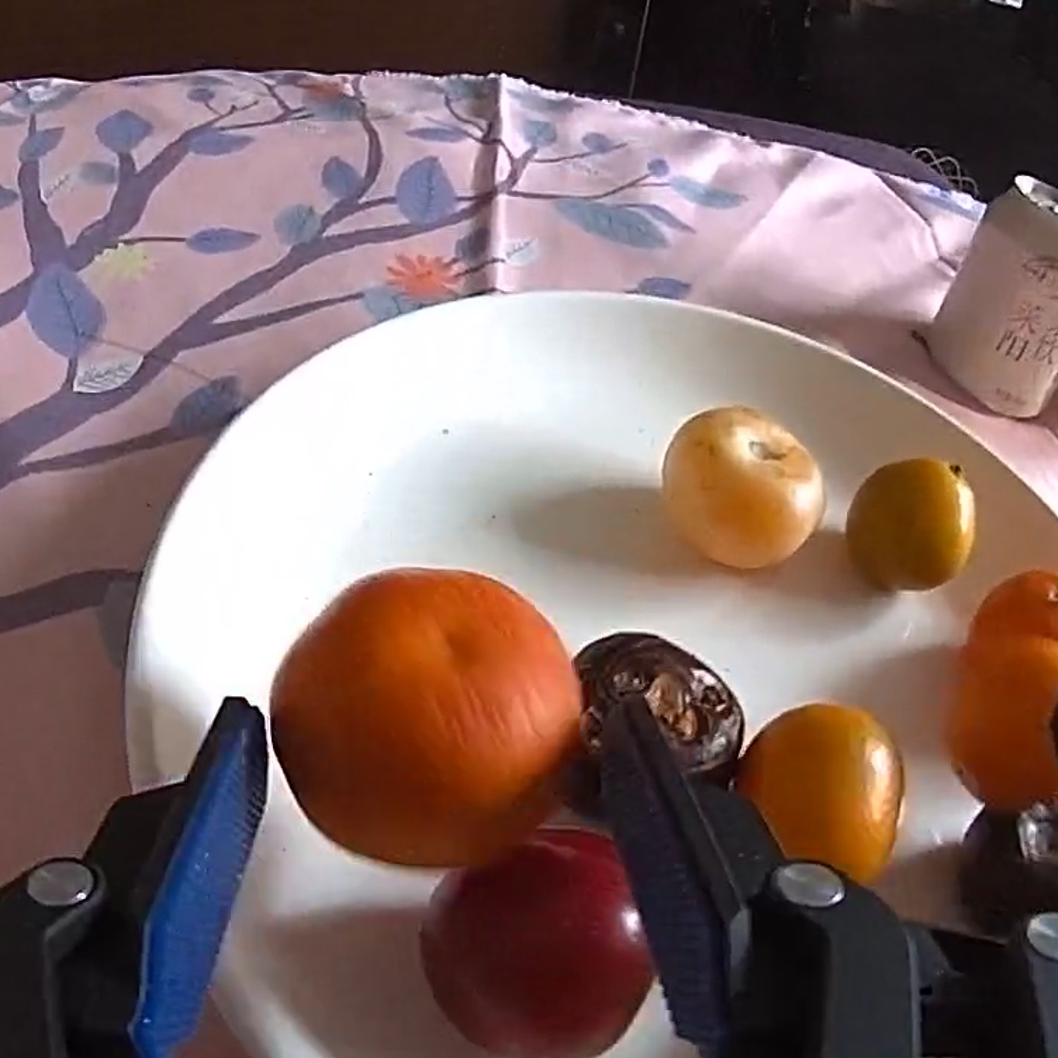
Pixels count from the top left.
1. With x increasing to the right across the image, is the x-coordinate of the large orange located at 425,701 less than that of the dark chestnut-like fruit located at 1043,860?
yes
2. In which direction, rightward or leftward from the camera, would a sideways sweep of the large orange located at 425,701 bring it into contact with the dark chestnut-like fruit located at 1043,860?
rightward
